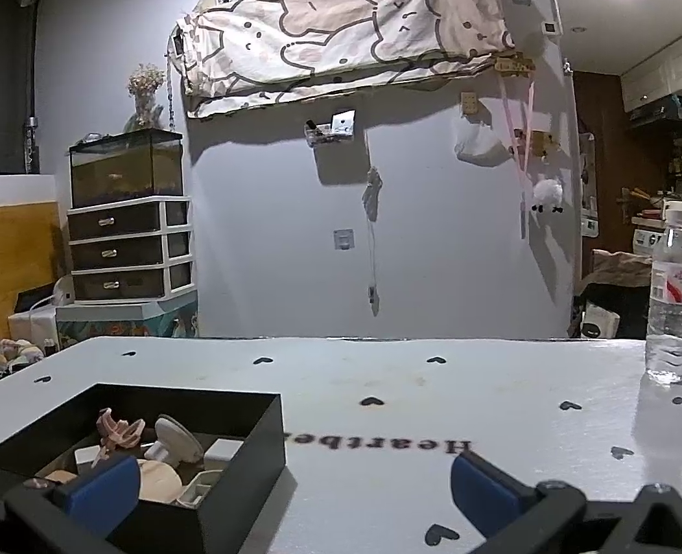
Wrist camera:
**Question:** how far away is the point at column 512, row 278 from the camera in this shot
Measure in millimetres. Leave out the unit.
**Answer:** 1302

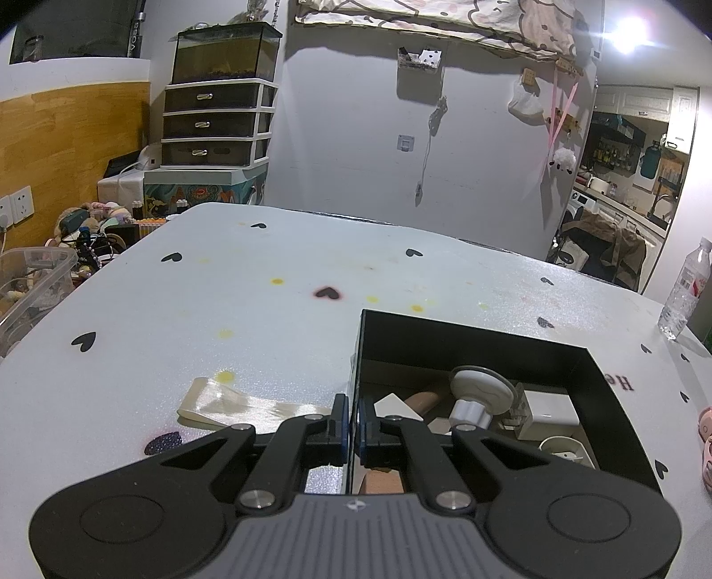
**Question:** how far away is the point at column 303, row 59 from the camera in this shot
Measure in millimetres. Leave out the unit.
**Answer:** 854

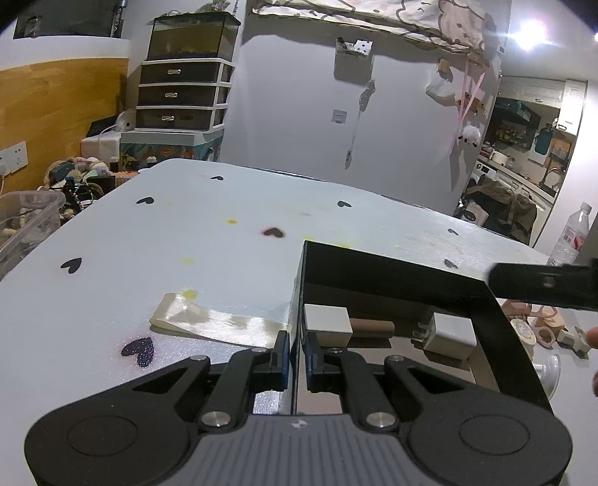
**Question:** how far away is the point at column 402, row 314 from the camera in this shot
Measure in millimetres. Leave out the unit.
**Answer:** 277

